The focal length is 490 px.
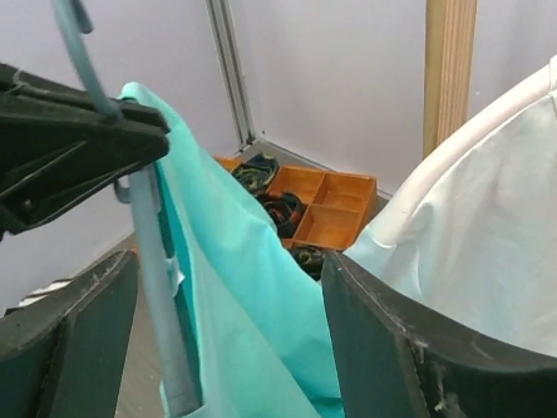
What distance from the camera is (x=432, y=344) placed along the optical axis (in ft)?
0.262

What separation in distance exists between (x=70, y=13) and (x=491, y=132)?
0.228 metres

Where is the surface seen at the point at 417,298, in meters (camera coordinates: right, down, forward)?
(0.101, 0.066, 0.373)

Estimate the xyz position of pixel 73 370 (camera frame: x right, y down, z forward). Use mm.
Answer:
(-39, 31, 91)

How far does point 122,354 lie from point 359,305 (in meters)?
0.067

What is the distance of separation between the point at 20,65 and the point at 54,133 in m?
0.595

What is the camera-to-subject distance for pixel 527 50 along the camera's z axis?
595 millimetres

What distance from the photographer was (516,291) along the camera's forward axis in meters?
0.385

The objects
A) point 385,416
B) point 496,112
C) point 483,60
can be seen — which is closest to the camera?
point 385,416

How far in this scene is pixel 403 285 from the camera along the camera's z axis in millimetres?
368

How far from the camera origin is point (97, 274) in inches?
4.64

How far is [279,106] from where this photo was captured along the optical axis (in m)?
0.977

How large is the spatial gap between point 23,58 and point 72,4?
2.023 feet

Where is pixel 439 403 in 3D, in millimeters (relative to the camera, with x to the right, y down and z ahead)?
(22, 26, 68)

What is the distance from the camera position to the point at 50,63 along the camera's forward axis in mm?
727

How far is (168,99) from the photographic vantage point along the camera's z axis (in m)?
0.916

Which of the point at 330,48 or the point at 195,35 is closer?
the point at 330,48

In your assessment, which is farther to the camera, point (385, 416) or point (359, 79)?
point (359, 79)

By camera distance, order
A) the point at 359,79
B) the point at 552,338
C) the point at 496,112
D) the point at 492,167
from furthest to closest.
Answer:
1. the point at 359,79
2. the point at 552,338
3. the point at 492,167
4. the point at 496,112

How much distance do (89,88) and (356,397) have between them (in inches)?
5.66

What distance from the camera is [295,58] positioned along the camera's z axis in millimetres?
866

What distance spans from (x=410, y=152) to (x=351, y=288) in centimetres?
73.0

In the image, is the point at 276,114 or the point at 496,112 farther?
the point at 276,114
